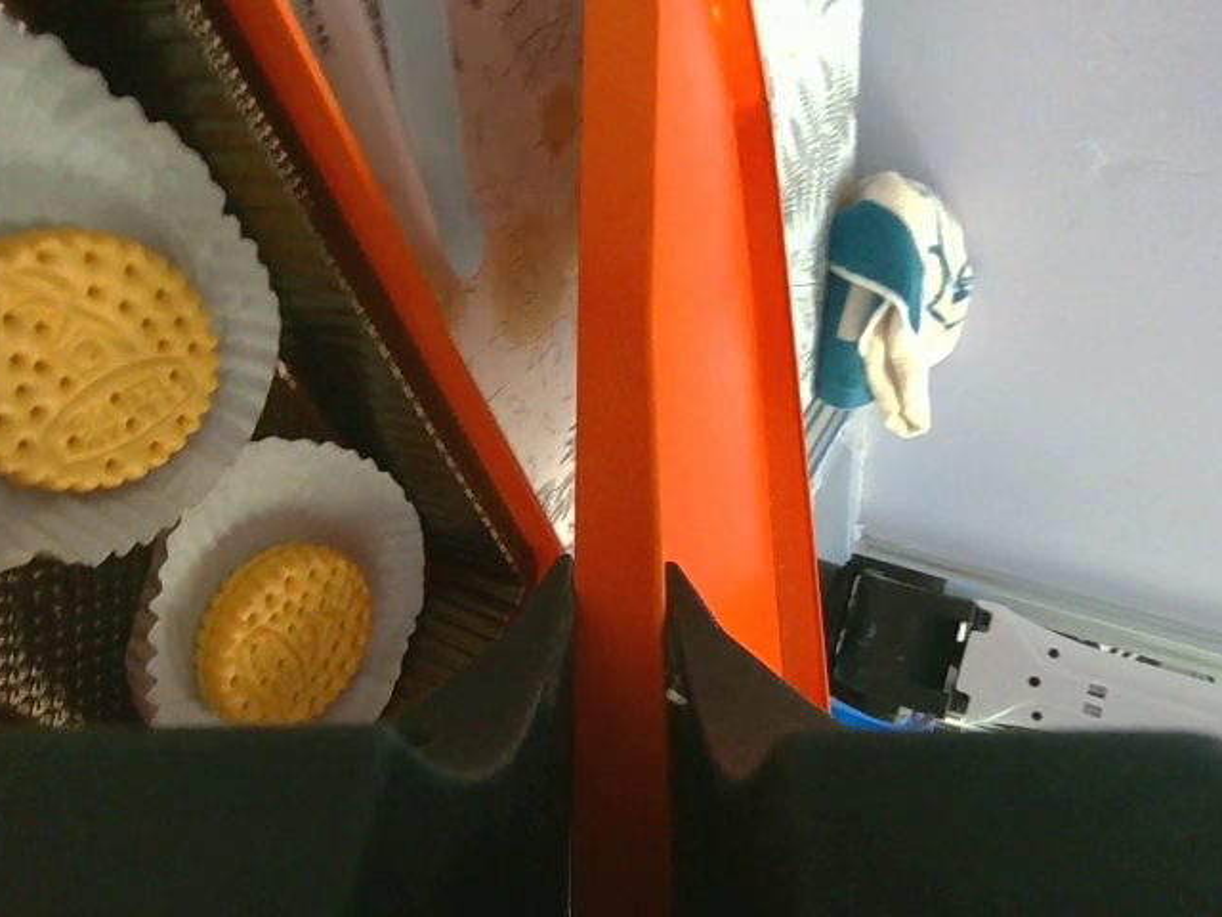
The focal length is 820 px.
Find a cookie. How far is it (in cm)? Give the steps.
Location: (67, 358)
Opposite edges: (66, 226), (66, 491)
Apparent span = 491 - 226 = 265 px
Real span: about 4.7 cm
Distance from the camera = focal length * real span / apparent span = 820 * 4.7 / 265 = 14.5 cm
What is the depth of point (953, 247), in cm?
61.6
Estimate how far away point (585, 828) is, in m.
0.104
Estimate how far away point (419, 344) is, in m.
0.172
